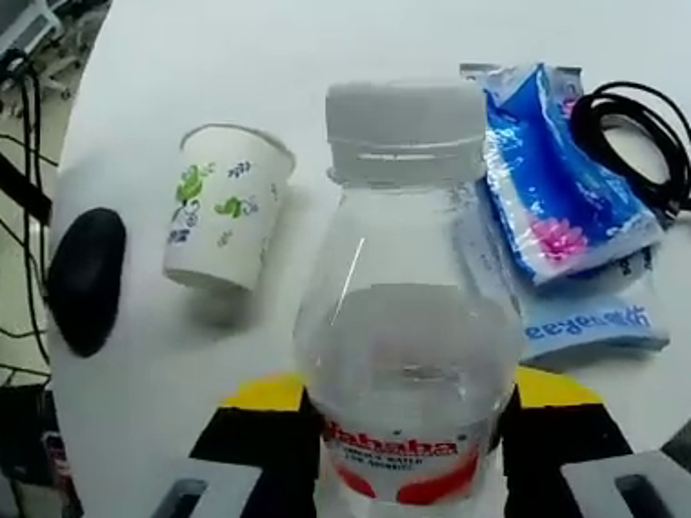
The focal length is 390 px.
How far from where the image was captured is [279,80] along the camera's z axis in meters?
0.294

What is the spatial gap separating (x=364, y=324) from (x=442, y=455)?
0.134 feet

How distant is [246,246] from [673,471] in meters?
0.186

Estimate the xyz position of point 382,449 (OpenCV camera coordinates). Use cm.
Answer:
(0.7, 4.6, 8.4)

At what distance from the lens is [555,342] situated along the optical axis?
0.157 m

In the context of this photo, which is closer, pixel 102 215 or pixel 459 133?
pixel 459 133

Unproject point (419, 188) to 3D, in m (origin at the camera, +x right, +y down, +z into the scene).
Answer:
(0.013, -0.012, 0.064)

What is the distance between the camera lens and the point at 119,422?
0.197 metres

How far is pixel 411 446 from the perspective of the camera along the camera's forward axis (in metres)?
0.081

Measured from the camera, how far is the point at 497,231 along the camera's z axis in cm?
19.6

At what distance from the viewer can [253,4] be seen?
36.3cm

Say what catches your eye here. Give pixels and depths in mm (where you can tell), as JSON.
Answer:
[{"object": "clear water bottle", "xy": [406, 298]}, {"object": "paper cup", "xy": [228, 233], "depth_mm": 181}, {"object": "blue tissue pack", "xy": [553, 175], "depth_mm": 186}, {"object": "black mouse", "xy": [86, 278], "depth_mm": 215}, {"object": "coiled black cable", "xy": [639, 146]}, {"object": "paler pack", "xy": [597, 317], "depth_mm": 169}]

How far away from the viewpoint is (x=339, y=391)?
0.266ft

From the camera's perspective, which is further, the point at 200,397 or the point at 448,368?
the point at 200,397

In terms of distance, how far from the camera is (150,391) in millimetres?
203

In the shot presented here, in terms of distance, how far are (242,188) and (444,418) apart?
0.148m

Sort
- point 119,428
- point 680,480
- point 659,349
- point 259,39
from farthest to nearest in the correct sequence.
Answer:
point 259,39 → point 119,428 → point 659,349 → point 680,480

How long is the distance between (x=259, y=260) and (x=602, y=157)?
217mm
